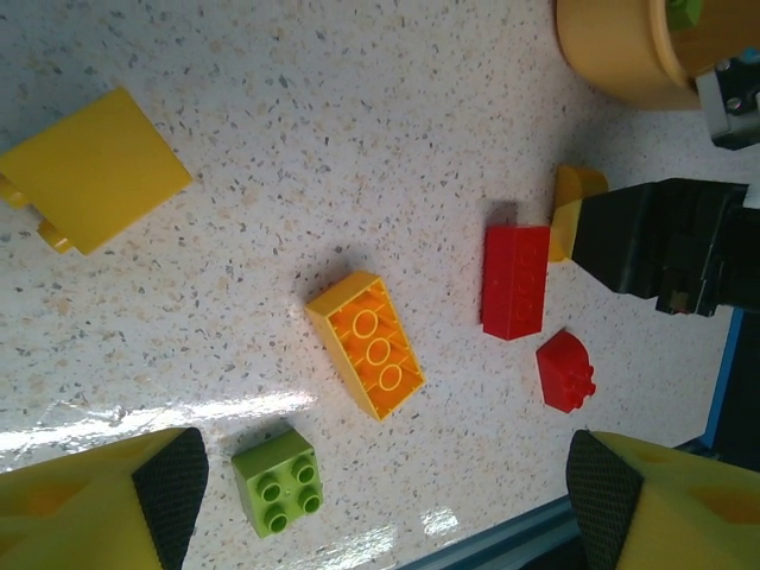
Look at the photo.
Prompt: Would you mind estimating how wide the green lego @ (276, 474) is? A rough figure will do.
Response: ~0.03 m

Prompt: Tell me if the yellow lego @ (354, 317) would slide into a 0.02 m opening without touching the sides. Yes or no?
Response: No

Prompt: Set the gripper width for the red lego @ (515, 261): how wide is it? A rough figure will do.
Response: ~0.04 m

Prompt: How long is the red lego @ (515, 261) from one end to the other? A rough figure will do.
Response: ~0.06 m

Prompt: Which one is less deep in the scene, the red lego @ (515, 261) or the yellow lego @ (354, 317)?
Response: The yellow lego

